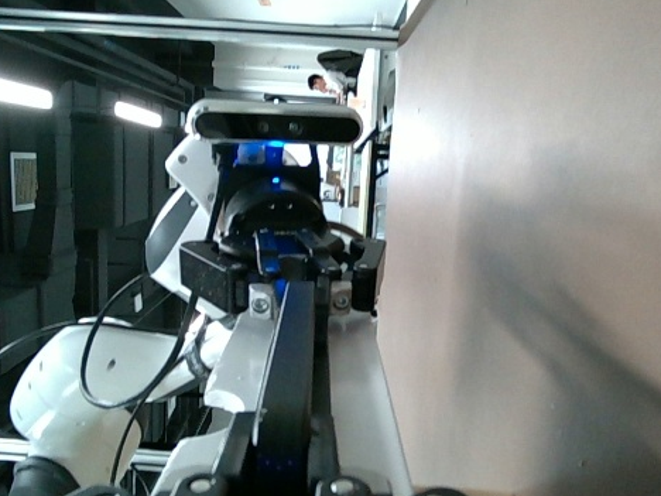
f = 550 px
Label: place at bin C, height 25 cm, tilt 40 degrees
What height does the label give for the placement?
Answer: The label gives a height of 25 cm.
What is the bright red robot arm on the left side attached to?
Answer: The robot arm on the left is white, not red.
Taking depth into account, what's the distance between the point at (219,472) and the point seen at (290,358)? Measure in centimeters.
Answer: About 4.8 cm apart.
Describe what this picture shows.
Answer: A sideways view of a white robot arm with a black gripper and a camera bar, next to a plain pale brown surface, with a dark ceiling area and a person in the background.
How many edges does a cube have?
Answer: A cube has twelve edges.
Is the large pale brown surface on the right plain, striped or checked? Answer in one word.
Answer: Plain
